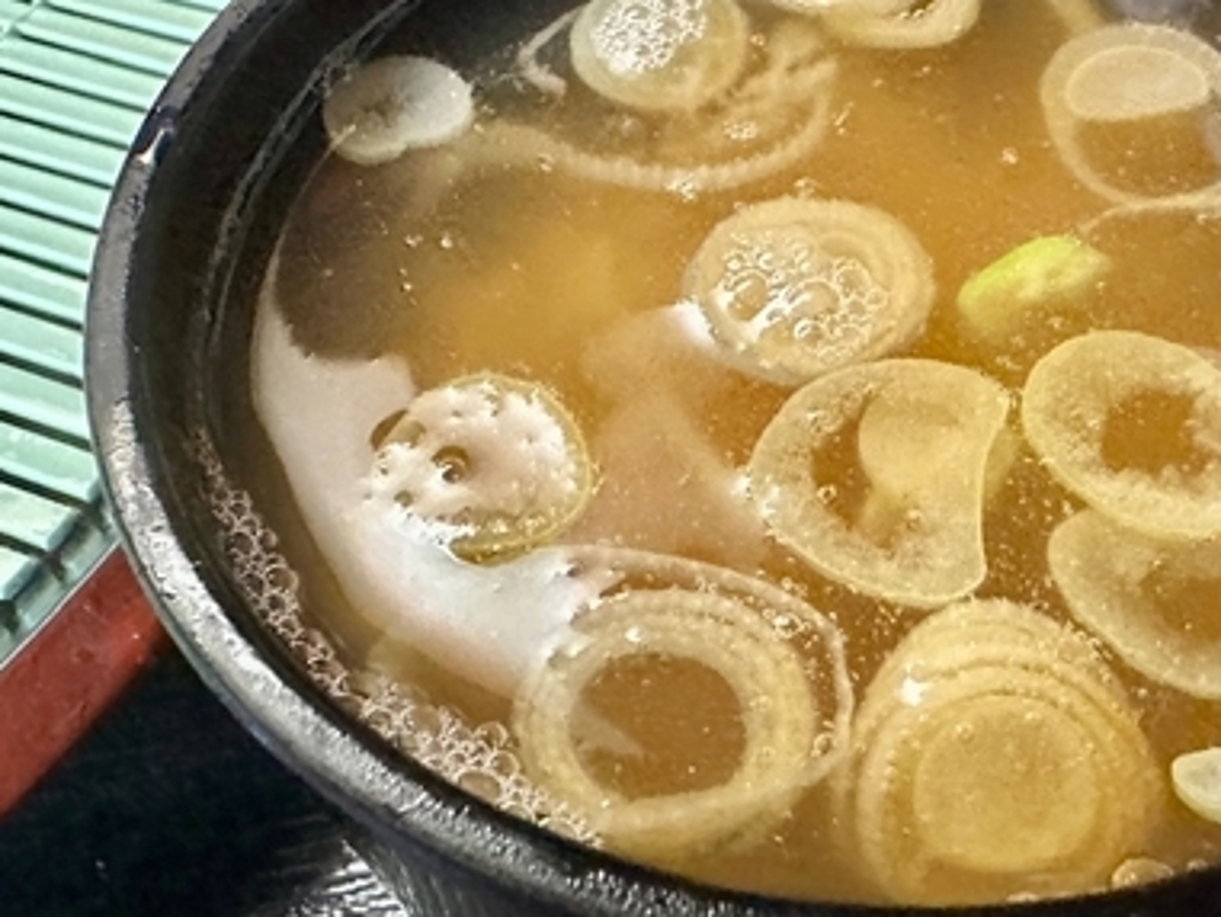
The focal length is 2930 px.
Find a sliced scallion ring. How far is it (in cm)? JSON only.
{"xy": [684, 642], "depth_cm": 17.0}
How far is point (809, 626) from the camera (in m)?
0.17
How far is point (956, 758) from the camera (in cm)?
16.5
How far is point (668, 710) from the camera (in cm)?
16.7
